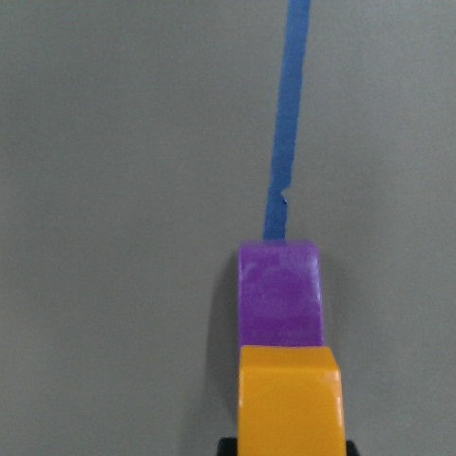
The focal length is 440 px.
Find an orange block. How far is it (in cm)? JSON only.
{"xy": [288, 400], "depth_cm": 13.1}
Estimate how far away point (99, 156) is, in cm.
19.7
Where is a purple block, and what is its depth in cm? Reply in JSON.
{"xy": [278, 295], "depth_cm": 16.9}
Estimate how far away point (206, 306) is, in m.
0.20
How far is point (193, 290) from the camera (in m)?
0.20
